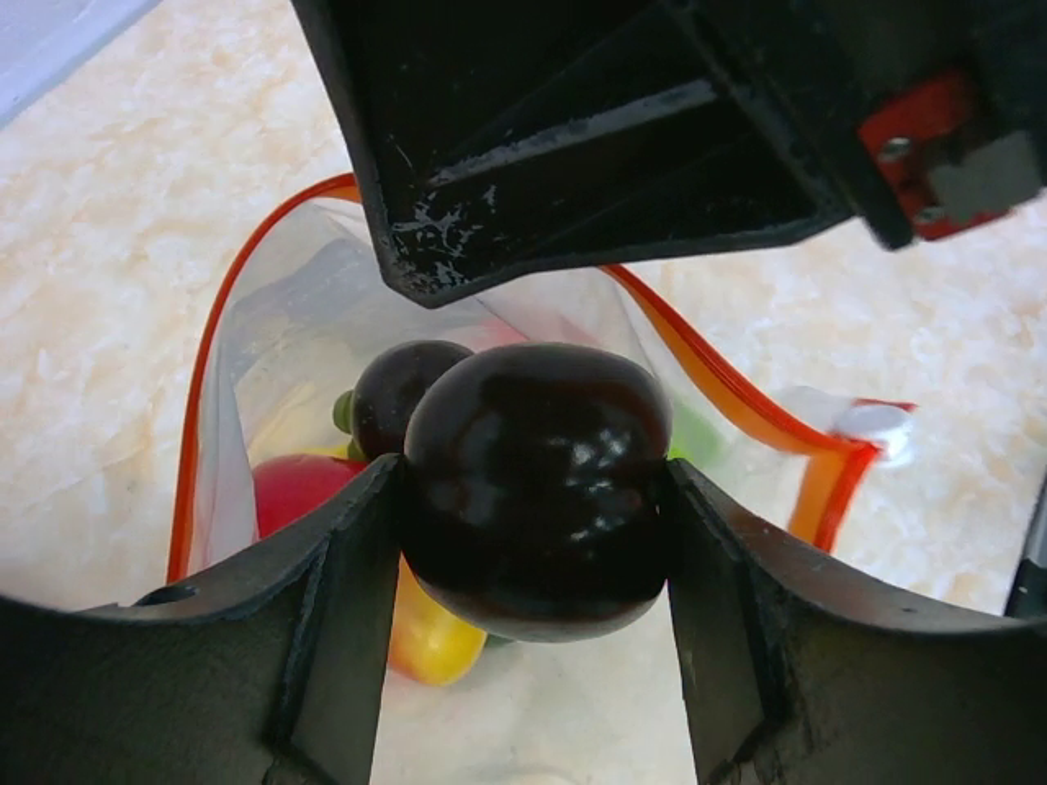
Edge to edge, the dark brown fruit at <532, 532> spans 1.8 inches.
